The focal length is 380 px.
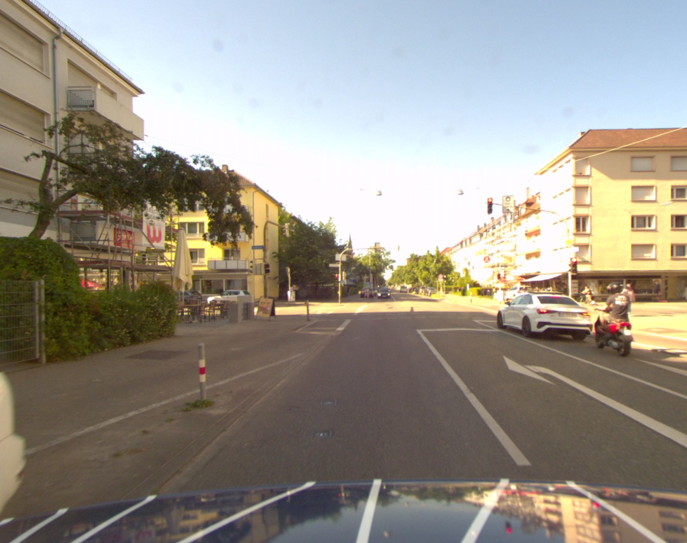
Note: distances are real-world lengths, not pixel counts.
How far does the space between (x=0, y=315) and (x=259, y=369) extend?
4.66 metres

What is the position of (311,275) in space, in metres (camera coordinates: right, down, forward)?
(-3.37, 0.55, 43.53)

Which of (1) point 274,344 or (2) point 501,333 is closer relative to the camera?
(1) point 274,344

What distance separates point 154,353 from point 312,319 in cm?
1170

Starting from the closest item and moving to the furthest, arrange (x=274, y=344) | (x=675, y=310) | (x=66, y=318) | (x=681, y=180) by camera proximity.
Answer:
(x=66, y=318) < (x=274, y=344) < (x=675, y=310) < (x=681, y=180)

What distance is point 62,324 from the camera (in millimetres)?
7851

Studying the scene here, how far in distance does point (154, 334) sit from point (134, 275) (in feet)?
40.4

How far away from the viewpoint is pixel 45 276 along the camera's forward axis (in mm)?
8016

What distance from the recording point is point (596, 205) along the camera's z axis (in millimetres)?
33730

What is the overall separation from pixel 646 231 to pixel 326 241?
106 feet

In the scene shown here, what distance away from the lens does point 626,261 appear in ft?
109

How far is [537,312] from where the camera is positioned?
34.5 ft

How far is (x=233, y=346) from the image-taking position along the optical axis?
10601 millimetres

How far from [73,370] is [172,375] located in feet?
6.46

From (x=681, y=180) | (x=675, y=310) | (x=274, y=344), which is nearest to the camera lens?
(x=274, y=344)

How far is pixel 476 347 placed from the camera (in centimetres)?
936

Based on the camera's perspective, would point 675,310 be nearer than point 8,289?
No

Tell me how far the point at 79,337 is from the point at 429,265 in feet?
166

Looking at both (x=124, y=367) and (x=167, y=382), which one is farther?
(x=124, y=367)

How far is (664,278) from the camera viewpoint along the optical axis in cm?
3277

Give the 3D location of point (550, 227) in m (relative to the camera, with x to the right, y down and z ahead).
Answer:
(22.56, -4.75, 39.20)

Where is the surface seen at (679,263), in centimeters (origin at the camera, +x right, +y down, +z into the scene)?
(3173, -71, 3266)

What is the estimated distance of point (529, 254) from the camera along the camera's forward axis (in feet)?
160
